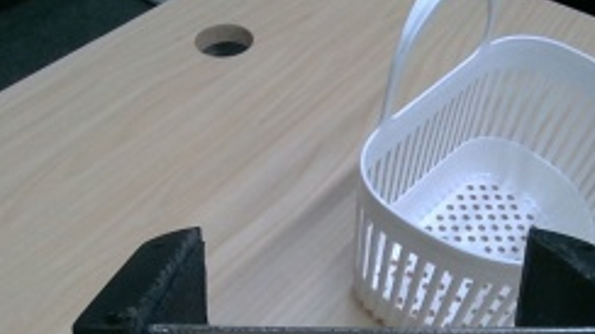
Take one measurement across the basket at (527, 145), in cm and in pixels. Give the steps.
Real size ~ 17.8 cm
Edge pixels: (373, 315), (575, 52)
Apparent size = sqrt((575 - 373)**2 + (315 - 52)**2) = 332 px
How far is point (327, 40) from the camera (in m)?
0.454
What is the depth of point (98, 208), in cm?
33.7
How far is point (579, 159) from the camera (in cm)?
30.8
